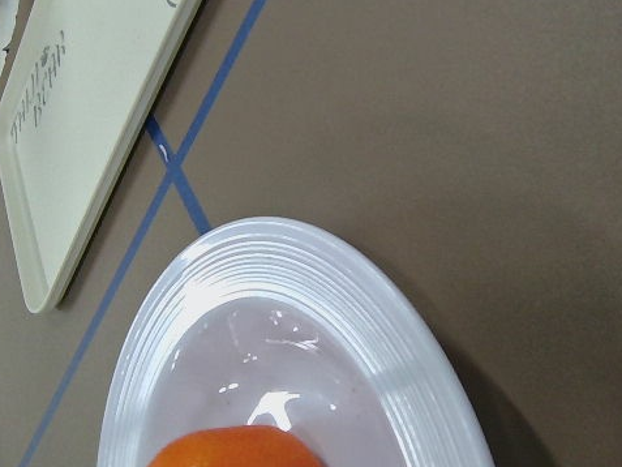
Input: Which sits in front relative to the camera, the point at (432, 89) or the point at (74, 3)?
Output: the point at (432, 89)
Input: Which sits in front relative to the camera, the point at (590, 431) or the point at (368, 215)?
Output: the point at (590, 431)
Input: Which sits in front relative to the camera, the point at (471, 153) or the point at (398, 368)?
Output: the point at (398, 368)
